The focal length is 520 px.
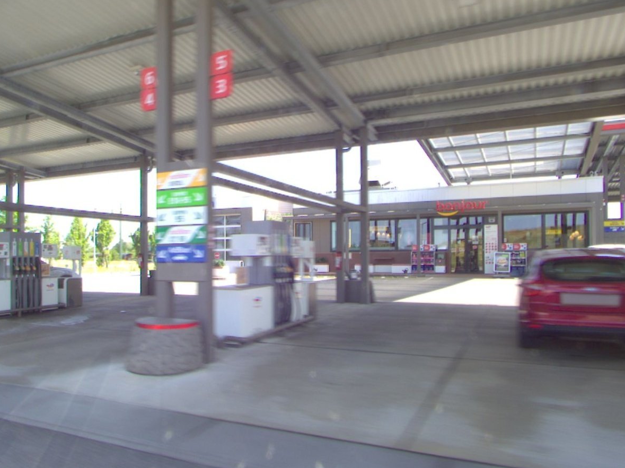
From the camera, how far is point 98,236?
178 feet

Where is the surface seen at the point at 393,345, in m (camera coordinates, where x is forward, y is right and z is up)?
(8.59, 1.28, -1.74)

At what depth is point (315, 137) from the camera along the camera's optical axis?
16.7 metres

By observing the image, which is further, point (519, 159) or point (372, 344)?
point (519, 159)

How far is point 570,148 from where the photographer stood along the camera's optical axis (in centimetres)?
2367

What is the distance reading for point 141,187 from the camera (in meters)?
17.2

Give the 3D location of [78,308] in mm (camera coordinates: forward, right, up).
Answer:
(13366, -6323, -1945)

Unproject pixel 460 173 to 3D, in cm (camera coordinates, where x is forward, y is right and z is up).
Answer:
(2799, 747, 294)

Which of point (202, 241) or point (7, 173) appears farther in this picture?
point (7, 173)

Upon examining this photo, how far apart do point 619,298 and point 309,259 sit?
581 centimetres

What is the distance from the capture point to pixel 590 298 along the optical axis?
296 inches

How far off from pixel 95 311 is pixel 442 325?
850cm

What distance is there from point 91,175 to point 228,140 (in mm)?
6825

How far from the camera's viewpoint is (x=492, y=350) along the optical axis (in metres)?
8.21

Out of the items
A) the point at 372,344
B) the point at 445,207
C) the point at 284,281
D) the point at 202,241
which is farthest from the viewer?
the point at 445,207

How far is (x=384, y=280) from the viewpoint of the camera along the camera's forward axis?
24786 millimetres

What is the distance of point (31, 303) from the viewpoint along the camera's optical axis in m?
12.2

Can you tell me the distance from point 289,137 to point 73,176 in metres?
9.79

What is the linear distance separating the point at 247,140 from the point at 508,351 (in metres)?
11.4

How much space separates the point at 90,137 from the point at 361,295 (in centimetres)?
1024

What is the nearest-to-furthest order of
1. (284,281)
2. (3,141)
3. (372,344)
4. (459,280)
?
(372,344) → (284,281) → (3,141) → (459,280)

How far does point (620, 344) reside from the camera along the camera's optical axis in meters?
7.61

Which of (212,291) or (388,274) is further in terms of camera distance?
(388,274)
